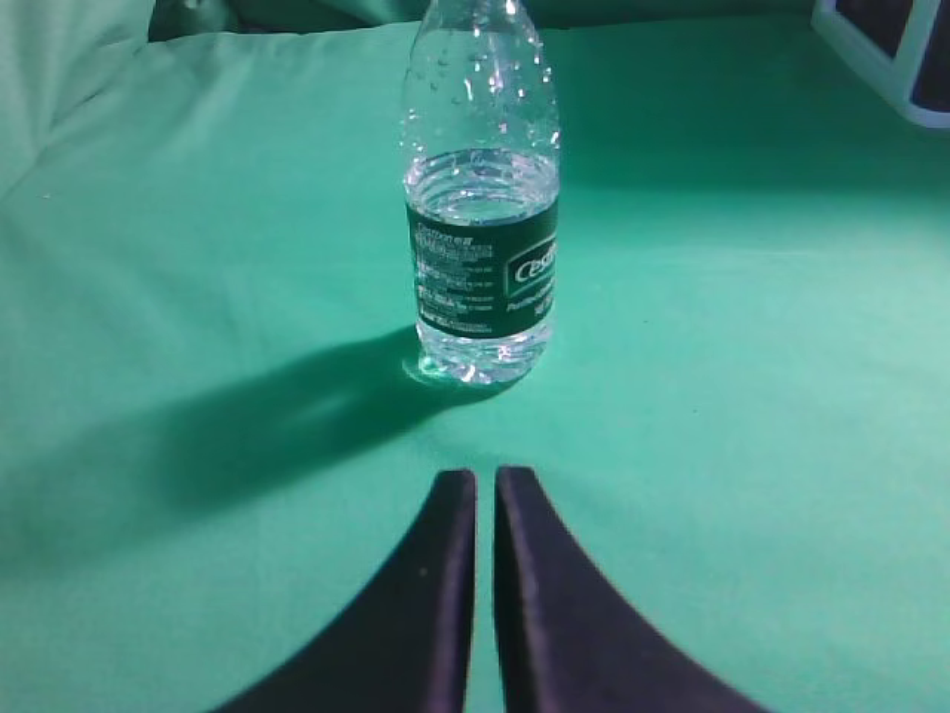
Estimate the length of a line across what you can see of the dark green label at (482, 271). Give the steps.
Actual size ≈ 5.5 cm
Opposite edges: (415, 274), (552, 268)
Apparent size = √((552 − 415)² + (274 − 268)²) = 137 px
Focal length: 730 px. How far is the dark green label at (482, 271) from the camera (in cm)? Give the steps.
Depth = focal length × actual size / apparent size = 730 × 5.5 / 137 = 29.3 cm
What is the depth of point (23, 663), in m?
0.233
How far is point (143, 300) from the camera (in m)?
0.375
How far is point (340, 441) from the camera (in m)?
0.300
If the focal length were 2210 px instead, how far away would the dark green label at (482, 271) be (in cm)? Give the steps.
Depth = focal length × actual size / apparent size = 2210 × 5.5 / 137 = 88.7 cm
